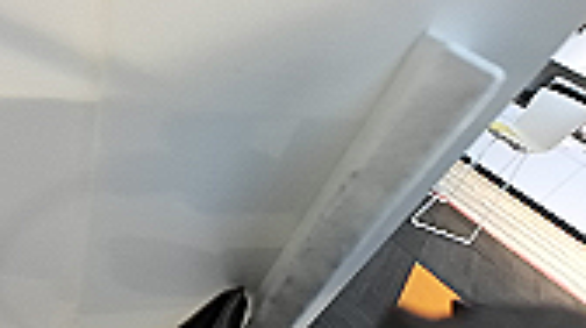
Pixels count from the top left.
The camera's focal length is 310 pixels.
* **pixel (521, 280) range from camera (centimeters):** 224
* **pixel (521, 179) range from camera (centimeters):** 313
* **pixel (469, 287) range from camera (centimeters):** 187
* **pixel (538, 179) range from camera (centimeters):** 304
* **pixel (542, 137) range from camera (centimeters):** 168
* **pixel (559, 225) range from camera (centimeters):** 297
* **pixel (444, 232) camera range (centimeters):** 227
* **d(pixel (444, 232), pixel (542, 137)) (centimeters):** 89
